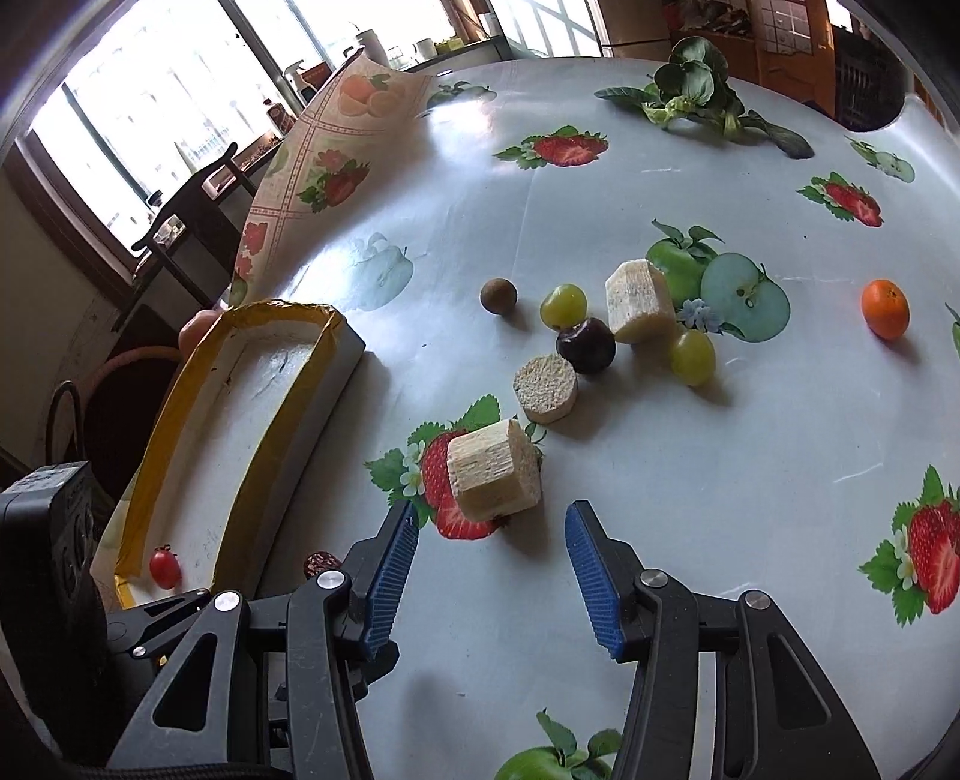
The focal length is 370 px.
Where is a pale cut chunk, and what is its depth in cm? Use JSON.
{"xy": [545, 386], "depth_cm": 16.7}
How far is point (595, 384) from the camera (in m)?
0.175
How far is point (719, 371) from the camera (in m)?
0.155
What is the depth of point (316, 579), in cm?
7.6
